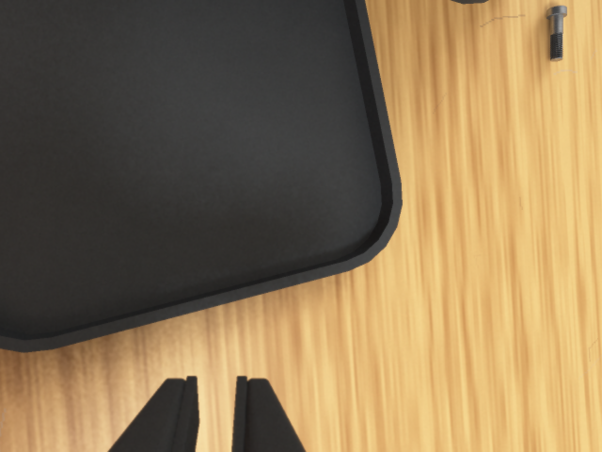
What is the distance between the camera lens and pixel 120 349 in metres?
0.181

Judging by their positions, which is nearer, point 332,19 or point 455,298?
point 332,19

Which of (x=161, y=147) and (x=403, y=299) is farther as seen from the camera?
(x=403, y=299)

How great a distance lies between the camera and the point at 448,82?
8.67 inches

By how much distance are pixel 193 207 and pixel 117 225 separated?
2.7 cm

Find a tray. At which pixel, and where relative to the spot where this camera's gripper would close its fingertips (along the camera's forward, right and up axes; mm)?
(134,154), offset (62, -39, 63)

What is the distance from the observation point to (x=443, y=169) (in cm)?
22.0

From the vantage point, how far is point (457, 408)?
22.2cm

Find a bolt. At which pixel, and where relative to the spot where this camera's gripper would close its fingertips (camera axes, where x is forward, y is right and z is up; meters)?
(556, 31), offset (0.113, 0.126, 0.120)

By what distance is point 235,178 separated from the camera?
190 millimetres

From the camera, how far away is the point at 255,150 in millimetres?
192

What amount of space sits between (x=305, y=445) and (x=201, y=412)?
43 mm

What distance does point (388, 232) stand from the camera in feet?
0.652

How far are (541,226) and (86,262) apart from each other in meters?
0.186

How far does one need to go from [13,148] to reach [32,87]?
0.021 meters

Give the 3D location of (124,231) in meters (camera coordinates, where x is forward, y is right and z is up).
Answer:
(0.178, -0.061, -0.002)

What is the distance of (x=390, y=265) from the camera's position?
0.213m

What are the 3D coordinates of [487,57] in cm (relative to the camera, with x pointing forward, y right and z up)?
(22.6, 7.8, 7.0)
